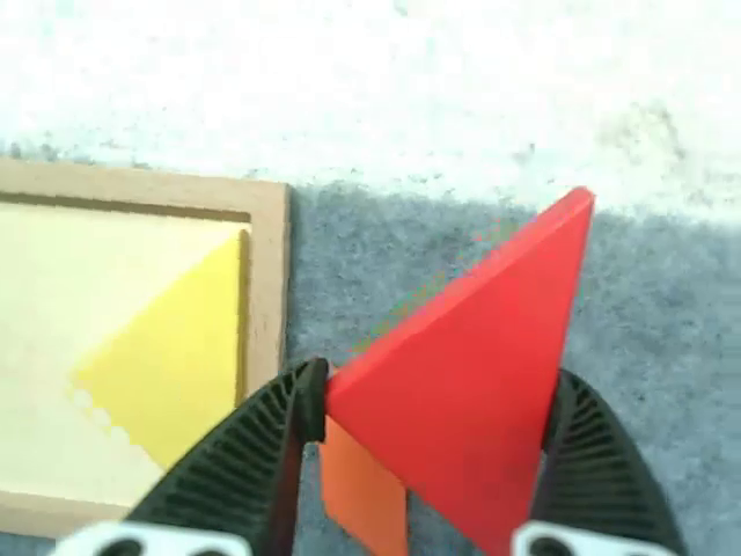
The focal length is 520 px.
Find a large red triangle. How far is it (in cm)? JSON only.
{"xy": [475, 359], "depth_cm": 10.9}
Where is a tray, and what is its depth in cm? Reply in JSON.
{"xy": [269, 278], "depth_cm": 14.5}
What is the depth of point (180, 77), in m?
0.145
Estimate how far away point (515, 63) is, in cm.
13.9
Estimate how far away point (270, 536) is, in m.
0.077
